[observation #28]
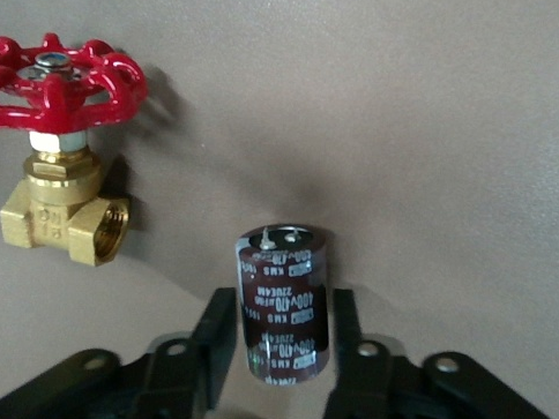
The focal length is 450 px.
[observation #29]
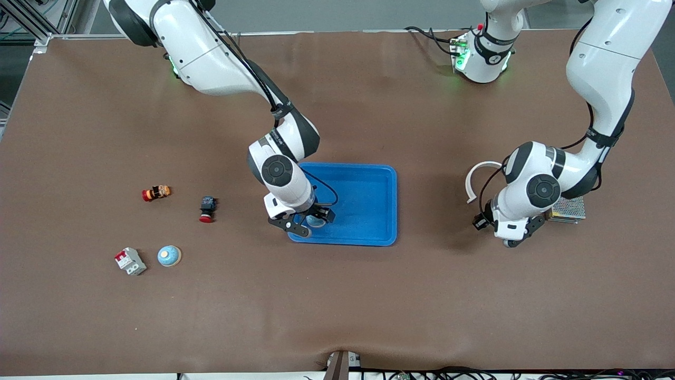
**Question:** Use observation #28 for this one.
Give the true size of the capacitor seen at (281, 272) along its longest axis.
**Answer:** 2.1 in

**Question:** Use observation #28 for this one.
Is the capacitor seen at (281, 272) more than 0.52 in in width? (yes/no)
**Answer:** Yes

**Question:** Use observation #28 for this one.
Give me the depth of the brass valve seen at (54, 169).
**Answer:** 5.6 in

